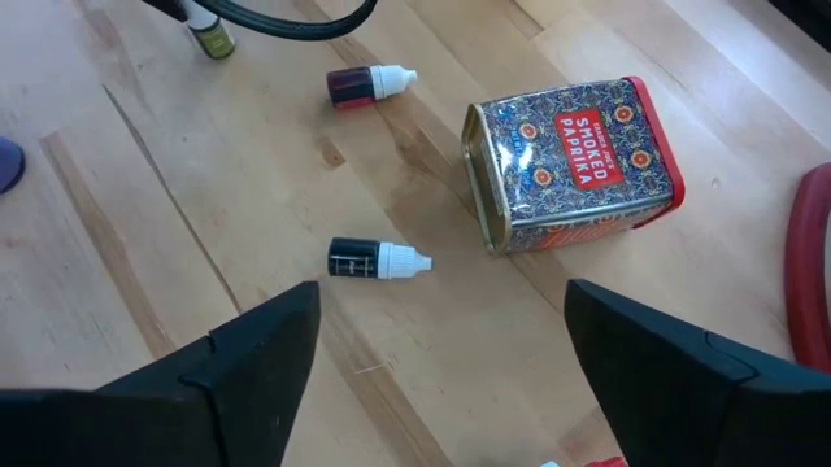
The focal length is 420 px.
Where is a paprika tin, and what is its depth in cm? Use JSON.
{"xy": [570, 164], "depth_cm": 18.2}
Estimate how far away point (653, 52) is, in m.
0.25
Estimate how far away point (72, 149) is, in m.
0.23
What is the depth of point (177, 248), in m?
0.21
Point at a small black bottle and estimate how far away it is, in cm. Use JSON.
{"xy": [374, 260], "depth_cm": 19.7}
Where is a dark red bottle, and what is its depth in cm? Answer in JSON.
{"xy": [368, 86], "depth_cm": 22.5}
